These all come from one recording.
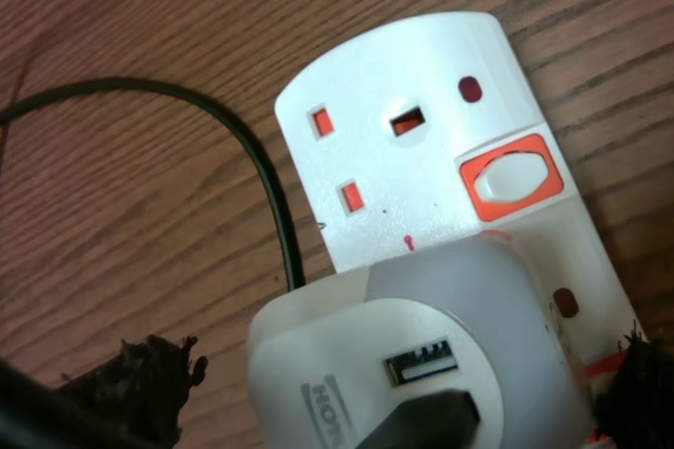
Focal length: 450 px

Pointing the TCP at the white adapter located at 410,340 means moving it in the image up.
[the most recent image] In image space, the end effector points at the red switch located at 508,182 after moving up.
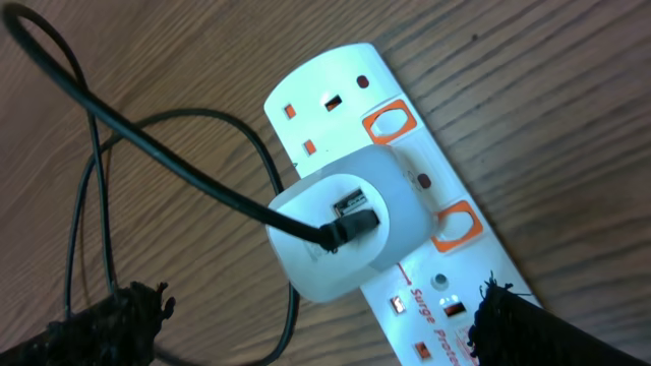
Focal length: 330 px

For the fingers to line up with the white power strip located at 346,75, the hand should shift 0.4 inches right.
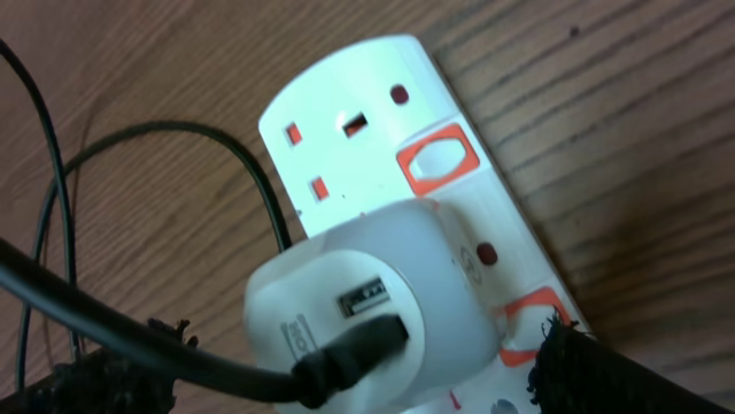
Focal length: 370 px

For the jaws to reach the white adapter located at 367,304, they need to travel 0.0 inches right, 0.6 inches up and 0.1 inches back.
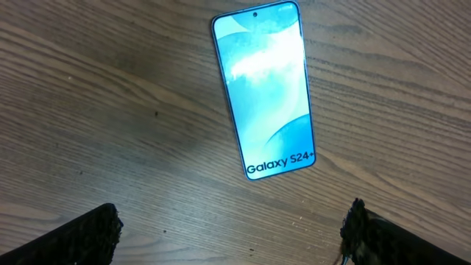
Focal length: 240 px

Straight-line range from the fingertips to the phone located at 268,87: 5.7 inches.
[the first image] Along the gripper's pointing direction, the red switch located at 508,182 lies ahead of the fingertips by 1.1 inches.
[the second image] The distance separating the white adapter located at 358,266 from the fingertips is 1.3 inches.
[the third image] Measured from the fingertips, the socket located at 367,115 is 2.7 inches away.
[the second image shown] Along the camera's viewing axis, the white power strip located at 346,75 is 6.3 inches out.
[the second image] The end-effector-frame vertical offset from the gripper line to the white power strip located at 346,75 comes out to 2.0 inches up.
